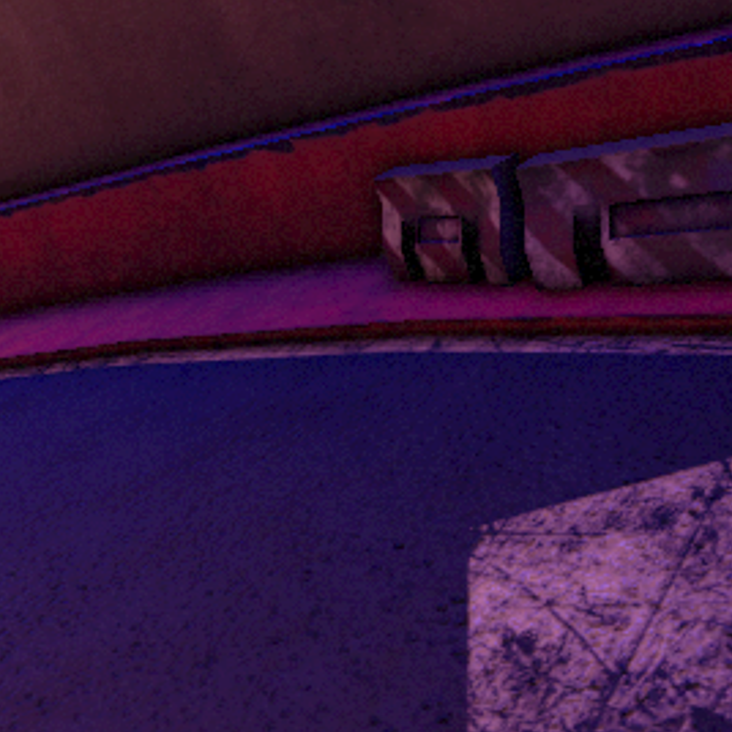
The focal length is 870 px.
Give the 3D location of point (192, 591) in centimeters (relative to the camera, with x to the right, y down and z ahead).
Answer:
(-88, 121, 476)

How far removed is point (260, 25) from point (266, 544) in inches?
243

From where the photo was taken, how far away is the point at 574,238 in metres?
6.18

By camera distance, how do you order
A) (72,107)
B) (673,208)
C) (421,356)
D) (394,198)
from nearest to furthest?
(673,208) → (421,356) → (394,198) → (72,107)

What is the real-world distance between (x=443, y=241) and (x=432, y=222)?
22 centimetres

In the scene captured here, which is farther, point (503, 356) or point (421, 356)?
point (421, 356)

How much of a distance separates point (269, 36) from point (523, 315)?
15.2 ft

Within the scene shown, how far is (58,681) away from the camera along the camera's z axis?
4.46 metres

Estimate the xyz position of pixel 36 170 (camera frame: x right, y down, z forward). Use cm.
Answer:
(-394, -233, 1223)

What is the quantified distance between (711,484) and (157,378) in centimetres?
576

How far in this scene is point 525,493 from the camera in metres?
4.38

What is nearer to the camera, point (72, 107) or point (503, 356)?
point (503, 356)

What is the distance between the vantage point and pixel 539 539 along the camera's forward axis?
3.97 meters

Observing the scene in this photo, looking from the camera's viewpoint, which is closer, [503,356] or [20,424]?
[503,356]

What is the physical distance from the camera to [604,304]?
588cm

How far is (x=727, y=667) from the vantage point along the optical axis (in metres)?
2.83

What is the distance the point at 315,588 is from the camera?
4325 millimetres

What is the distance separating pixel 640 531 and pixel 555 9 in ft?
16.8

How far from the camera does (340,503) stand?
5016mm

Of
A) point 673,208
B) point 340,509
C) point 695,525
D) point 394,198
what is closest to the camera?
point 695,525

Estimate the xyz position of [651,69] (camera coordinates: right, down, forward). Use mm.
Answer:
(2117, -2143, 6413)

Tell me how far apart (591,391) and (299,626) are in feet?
7.29

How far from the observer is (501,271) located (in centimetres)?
689
